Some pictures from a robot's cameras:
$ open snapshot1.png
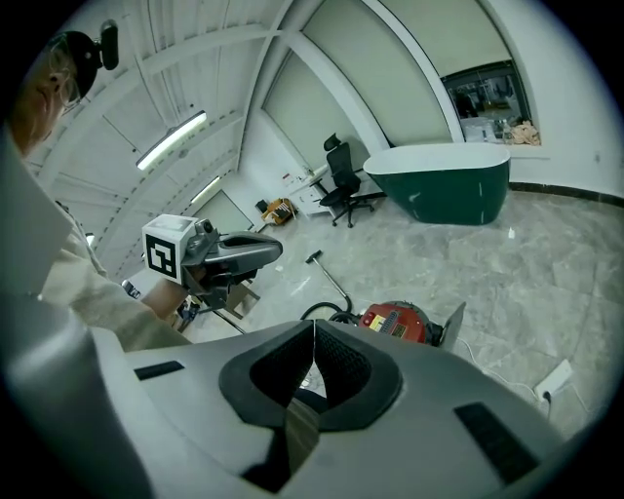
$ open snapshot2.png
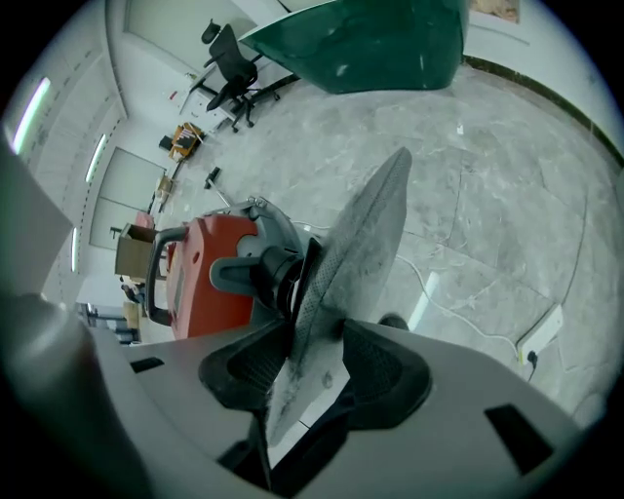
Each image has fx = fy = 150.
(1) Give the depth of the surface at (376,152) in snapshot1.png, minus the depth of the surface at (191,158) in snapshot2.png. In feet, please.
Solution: -3.3
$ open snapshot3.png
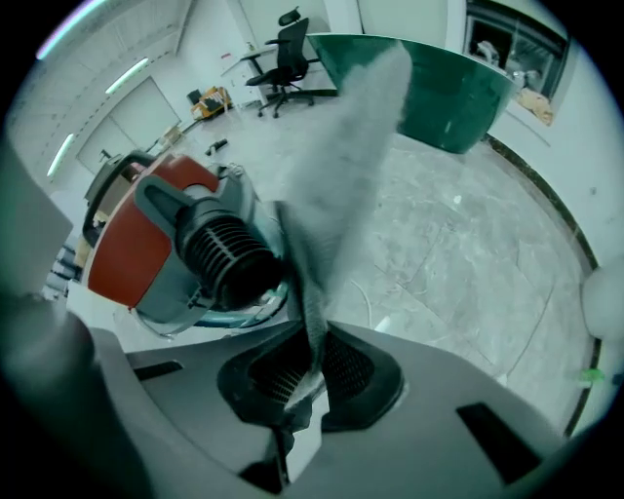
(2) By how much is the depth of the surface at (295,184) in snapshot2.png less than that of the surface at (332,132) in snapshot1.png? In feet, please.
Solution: 4.1
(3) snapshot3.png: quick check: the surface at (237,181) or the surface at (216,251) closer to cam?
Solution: surface at (216,251)
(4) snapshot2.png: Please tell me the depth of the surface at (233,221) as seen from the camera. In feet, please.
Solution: 0.6
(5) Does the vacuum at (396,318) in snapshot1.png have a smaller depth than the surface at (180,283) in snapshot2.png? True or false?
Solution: false
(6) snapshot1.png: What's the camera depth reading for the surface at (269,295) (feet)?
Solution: 6.6
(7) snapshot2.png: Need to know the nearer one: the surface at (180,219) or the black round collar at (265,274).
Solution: black round collar at (265,274)
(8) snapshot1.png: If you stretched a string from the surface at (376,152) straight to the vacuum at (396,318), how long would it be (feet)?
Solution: 6.5
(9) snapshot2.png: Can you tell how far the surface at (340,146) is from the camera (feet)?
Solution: 2.0
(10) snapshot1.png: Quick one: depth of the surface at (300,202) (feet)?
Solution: 9.9
